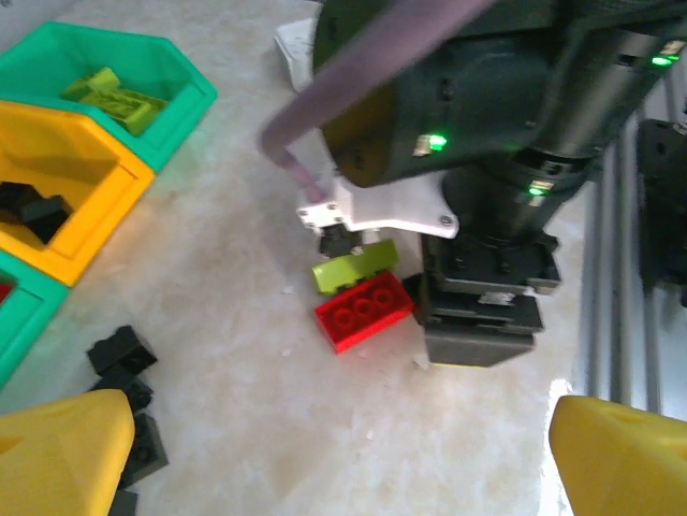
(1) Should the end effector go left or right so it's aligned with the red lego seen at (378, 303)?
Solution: right
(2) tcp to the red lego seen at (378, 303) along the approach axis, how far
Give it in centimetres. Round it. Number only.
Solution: 19
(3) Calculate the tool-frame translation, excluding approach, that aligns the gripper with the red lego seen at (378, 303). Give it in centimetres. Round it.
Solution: right by 3; down by 9
